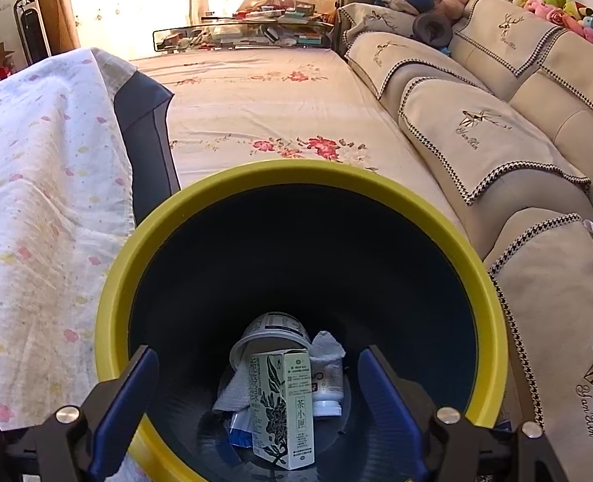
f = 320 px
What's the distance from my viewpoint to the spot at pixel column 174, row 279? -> roughly 0.200 meters
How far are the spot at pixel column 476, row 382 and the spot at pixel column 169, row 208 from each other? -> roughly 0.213 meters
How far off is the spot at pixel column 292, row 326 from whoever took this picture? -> roughly 0.318 meters
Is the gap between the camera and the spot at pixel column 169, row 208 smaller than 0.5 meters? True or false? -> true
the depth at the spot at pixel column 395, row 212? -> roughly 0.223 meters
